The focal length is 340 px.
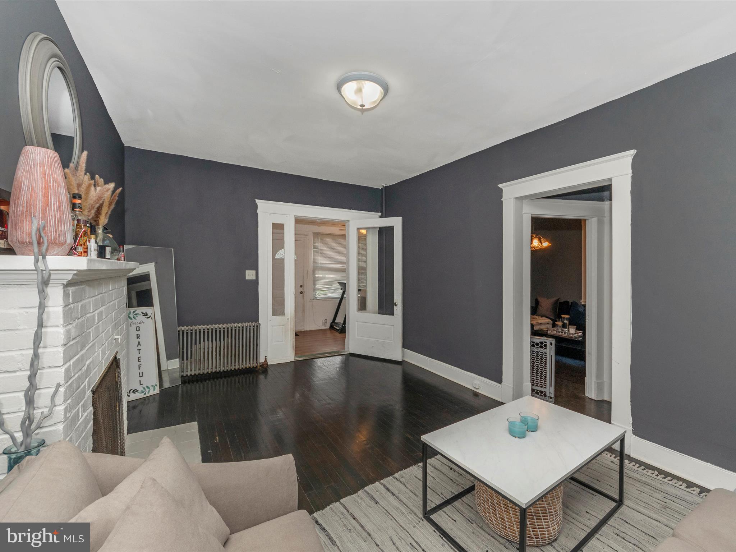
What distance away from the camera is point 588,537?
174cm

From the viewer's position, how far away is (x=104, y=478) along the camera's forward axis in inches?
42.3

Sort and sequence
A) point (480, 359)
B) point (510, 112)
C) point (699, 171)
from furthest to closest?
point (480, 359) → point (510, 112) → point (699, 171)

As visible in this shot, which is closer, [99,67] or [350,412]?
[99,67]

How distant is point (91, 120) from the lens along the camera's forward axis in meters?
2.42

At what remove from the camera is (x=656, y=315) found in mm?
2434

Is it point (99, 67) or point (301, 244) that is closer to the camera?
point (99, 67)

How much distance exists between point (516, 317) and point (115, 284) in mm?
3471

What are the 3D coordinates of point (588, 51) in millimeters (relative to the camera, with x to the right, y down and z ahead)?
(1355, -1379, 2088)

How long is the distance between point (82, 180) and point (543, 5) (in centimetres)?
248

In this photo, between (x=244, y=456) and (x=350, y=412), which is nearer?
(x=244, y=456)

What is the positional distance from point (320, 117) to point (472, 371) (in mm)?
3125

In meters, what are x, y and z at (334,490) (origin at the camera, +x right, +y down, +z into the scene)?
(-0.21, 1.34, 2.12)

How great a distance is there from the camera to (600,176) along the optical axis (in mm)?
2719

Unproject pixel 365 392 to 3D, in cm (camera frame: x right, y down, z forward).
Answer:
(-3, 129, 375)

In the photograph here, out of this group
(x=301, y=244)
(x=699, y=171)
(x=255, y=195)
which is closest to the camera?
(x=699, y=171)

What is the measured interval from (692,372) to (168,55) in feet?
13.1

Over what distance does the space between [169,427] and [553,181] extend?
4.02m

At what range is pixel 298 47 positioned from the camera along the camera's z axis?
6.77 ft

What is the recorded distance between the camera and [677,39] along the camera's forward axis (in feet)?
6.46

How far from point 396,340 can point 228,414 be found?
2504 mm

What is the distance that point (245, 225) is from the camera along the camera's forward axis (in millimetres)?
4547

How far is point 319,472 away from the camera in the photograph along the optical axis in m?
2.29
